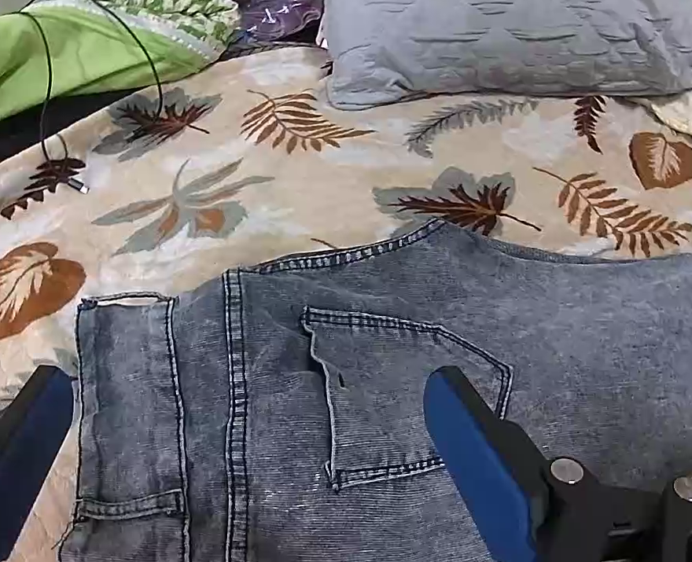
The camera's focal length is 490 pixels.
From the camera, how far is the spot at (82, 431)? Reply in plain English.
Answer: About 24.7 cm.
What is the true 3D distance from the spot at (23, 19) to the spot at (331, 192)? Reply in plain English.
Answer: It's about 44.2 cm.
Along the viewing direction, how far away is the spot at (331, 192)? Reply in plain English.
Answer: The depth is 45.5 cm.
quick q: the spot at (23, 19) farther from cam than the spot at (483, 271)?
Answer: yes
Who's closer to the camera, the spot at (42, 258) or the spot at (395, 32)? Reply in plain English.
Answer: The nearer one is the spot at (42, 258).
